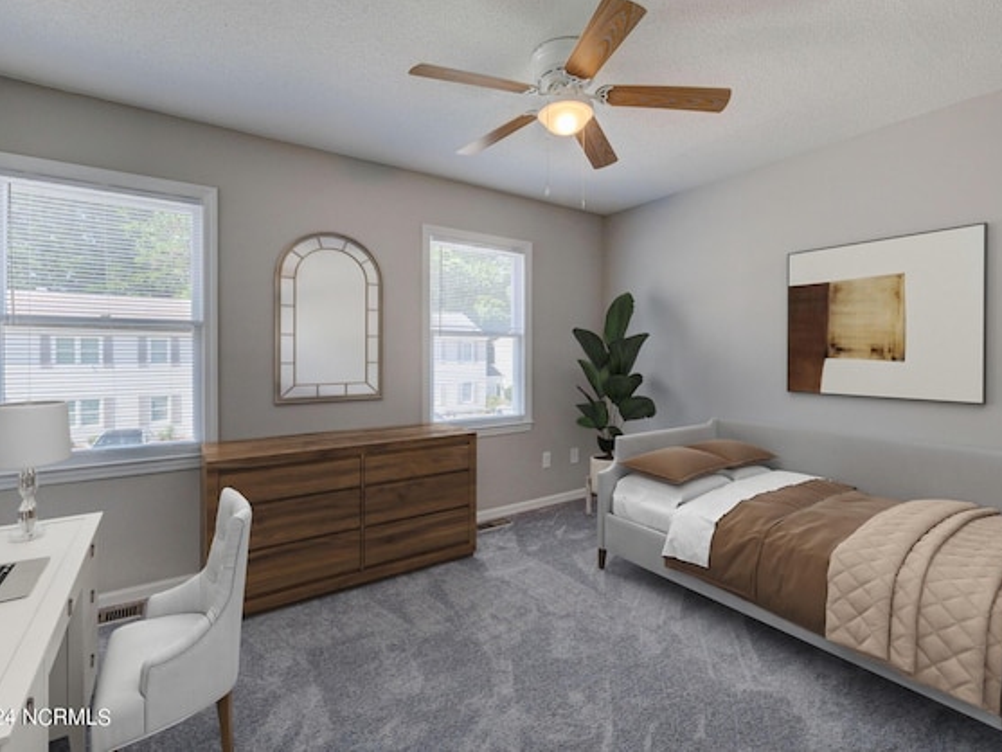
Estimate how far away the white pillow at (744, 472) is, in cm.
323.4
